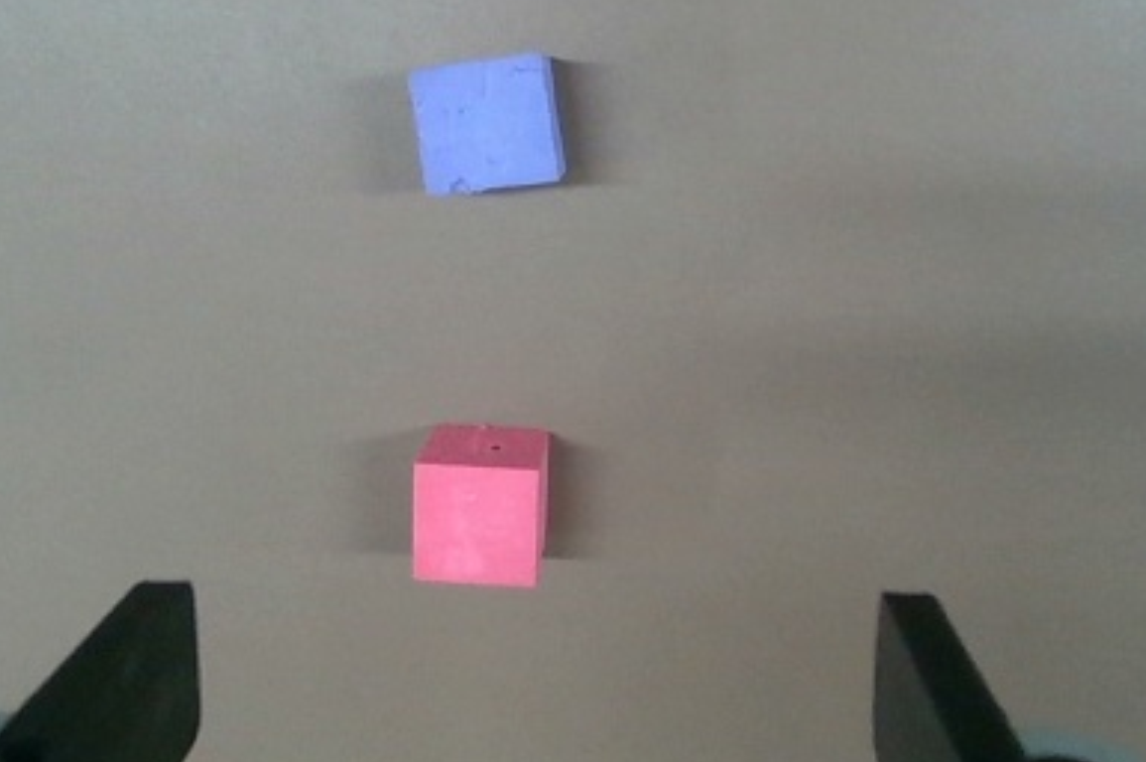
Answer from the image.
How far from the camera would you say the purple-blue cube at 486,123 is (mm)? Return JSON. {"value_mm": 524}
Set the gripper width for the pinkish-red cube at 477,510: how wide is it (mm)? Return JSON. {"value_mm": 67}
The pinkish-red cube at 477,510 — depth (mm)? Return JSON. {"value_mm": 549}
